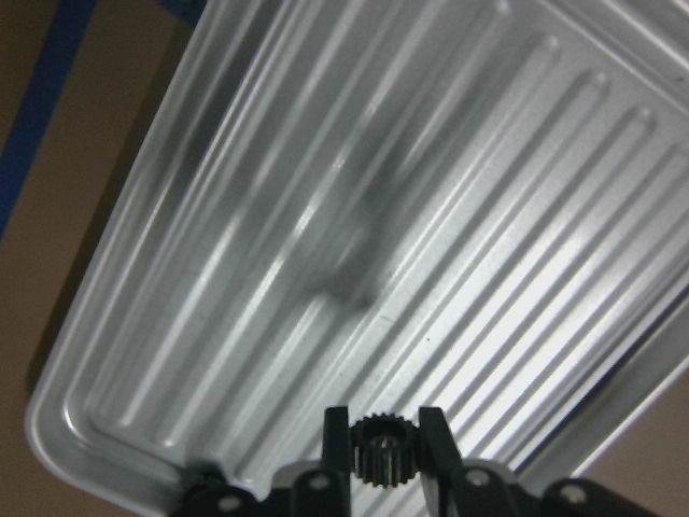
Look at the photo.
The ribbed silver tray at <215, 269> farther than the small black toothed bearing gear at <378, 448> by, in cm? Don't use digits.
Five centimetres.
Measure the ribbed silver tray at <215, 269> to the small black toothed bearing gear at <378, 448>, straight line. Give it in cm. Don't use digits.
Nine centimetres.
Report the point-to-point distance between the spot at pixel <96, 329> and the spot at pixel <314, 119>. Give it in cm. Don't use digits.
Eleven centimetres.
